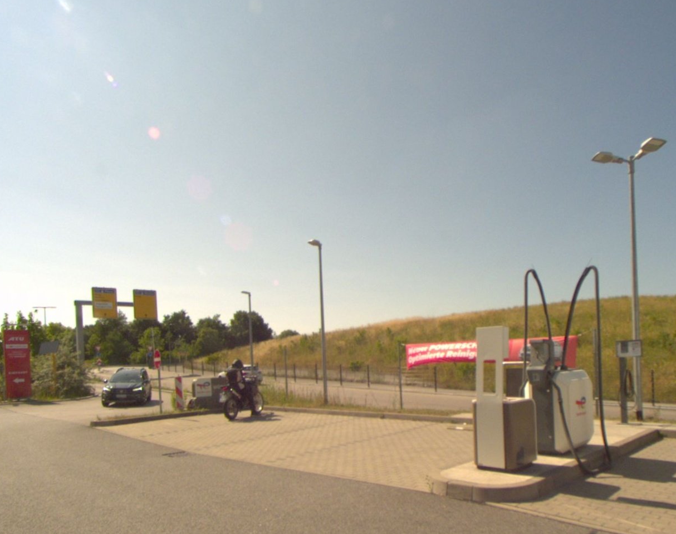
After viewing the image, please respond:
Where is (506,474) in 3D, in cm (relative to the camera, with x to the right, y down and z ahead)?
(185, 225, 521)

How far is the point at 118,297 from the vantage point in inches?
2083

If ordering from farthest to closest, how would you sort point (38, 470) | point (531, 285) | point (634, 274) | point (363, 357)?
1. point (363, 357)
2. point (634, 274)
3. point (38, 470)
4. point (531, 285)

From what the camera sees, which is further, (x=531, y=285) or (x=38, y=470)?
(x=38, y=470)

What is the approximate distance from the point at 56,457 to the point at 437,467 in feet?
24.6

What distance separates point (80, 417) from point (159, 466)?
11557 mm

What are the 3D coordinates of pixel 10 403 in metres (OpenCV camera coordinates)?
(-15.26, 6.37, 23.04)

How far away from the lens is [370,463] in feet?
26.1

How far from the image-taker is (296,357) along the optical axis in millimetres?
52097

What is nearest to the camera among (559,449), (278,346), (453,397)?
(559,449)

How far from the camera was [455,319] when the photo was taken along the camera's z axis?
165 feet

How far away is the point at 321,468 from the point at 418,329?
4143 cm

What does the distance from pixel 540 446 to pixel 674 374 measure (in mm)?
25066

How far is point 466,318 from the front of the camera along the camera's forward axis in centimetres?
4987

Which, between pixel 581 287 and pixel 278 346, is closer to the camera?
pixel 581 287

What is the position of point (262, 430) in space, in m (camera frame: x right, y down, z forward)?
(-1.85, 3.98, 11.91)

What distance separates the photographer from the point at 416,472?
7044mm

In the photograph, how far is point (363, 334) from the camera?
50955mm

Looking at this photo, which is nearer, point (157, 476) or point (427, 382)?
point (157, 476)

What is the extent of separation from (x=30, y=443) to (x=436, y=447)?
950 centimetres

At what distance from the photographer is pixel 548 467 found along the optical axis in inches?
237

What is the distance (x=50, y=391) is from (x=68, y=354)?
9.50 ft

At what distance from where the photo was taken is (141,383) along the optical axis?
74.5 feet
